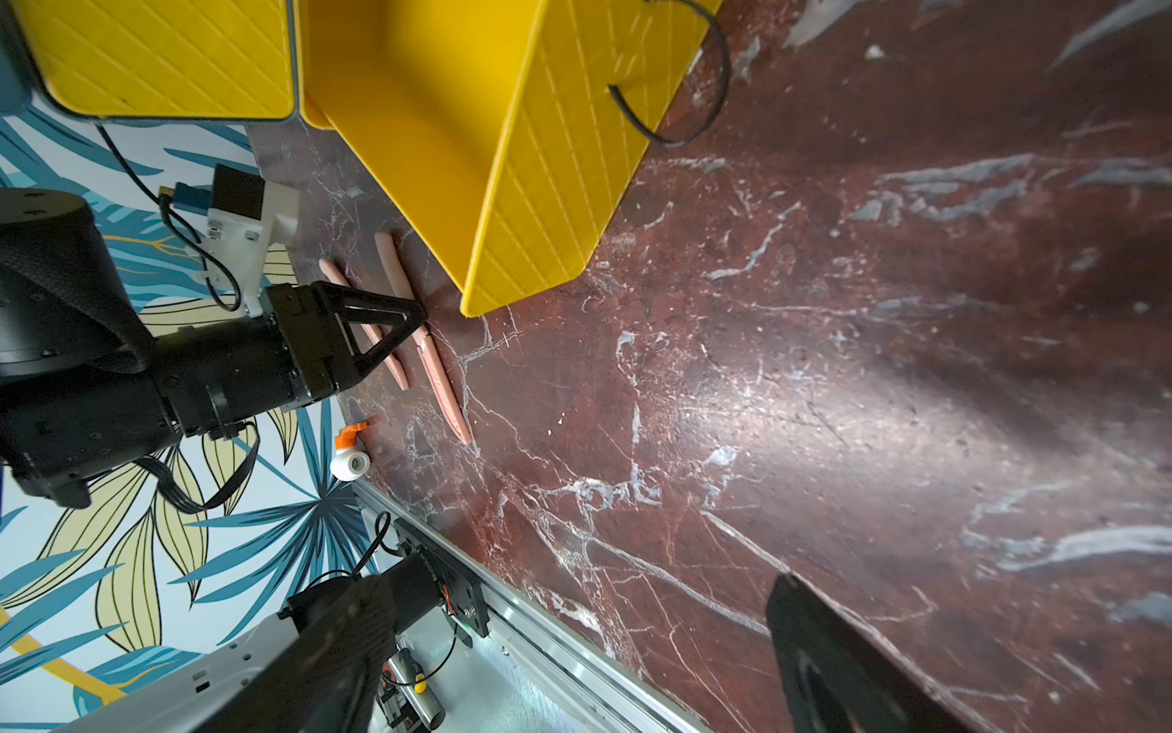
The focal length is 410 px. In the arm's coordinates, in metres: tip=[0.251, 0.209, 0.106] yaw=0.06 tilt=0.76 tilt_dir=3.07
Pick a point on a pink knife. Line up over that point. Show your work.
Pink knife: pixel (425, 344)
Spot straight below the gripper: (750, 426)
Error right in the picture ~ -0.256 m
Error up in the picture ~ -0.030 m (as if seen from straight overhead; perspective puts the point's pixel above the landing spot)
Picture right, in the arm's axes = (cos(yaw), sin(yaw)) = (cos(0.06), sin(0.06)) = (0.998, 0.060)
Picture up, in the arm's axes = (-sin(yaw), cos(yaw)) = (-0.060, 0.998)
Move = error right * picture right + error up * picture up = -0.256 * (0.998, 0.060) + (-0.030) * (-0.060, 0.998) = (-0.254, -0.045) m
Target = tip + move = (0.251, 0.209) + (-0.254, -0.045) = (-0.003, 0.164) m
Length of the move = sqrt((-0.254)**2 + (-0.045)**2) = 0.258 m
Already lined up (within 0.02 m)? 0.258 >= 0.02, so no
